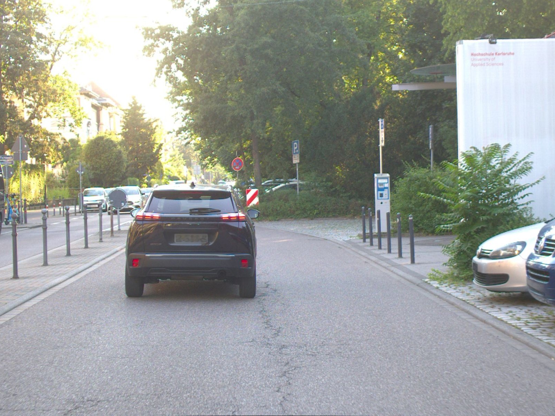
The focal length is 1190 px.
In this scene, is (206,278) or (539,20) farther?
(539,20)

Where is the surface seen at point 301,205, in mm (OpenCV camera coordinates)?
(1029, -126, 49722)

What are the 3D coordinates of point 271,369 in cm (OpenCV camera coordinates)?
(-5, 135, 997)

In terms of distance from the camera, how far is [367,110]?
49.7 meters

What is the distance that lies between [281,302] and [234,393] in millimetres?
6814

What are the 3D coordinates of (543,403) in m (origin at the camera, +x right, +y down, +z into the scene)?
(1.88, 1.37, 8.43)

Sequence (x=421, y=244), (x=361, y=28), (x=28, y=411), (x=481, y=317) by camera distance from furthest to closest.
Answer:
(x=361, y=28), (x=421, y=244), (x=481, y=317), (x=28, y=411)

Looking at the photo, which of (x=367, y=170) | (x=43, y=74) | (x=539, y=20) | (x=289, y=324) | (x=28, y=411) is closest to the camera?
(x=28, y=411)

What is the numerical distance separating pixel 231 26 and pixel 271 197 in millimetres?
7265

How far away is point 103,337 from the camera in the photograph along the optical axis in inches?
466

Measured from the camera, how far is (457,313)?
47.4ft

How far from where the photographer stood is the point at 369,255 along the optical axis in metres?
26.3

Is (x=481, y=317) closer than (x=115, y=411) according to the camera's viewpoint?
No

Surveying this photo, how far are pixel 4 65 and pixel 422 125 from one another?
127ft

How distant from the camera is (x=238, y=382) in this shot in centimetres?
918

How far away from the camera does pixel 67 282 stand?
18.0 metres

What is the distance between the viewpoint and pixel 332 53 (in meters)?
50.4

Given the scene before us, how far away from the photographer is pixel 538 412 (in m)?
8.12

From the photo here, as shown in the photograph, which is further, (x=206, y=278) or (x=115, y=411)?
(x=206, y=278)

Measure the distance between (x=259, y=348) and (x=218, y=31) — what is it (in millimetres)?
38851

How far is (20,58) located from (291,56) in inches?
1289

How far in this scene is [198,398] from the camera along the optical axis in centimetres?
855

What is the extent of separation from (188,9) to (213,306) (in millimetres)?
39850
